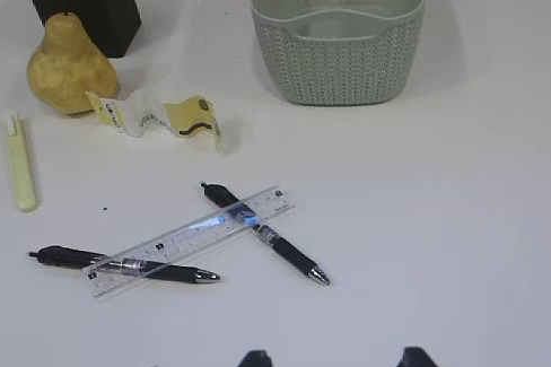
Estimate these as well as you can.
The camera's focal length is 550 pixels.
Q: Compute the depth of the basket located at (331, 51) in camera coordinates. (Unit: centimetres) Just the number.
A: 46.4
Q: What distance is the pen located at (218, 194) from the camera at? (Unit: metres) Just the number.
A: 0.445
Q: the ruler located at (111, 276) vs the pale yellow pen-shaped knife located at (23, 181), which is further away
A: pale yellow pen-shaped knife
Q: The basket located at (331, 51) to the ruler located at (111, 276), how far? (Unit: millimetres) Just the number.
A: 251
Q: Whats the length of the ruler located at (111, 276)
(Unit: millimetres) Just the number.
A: 160
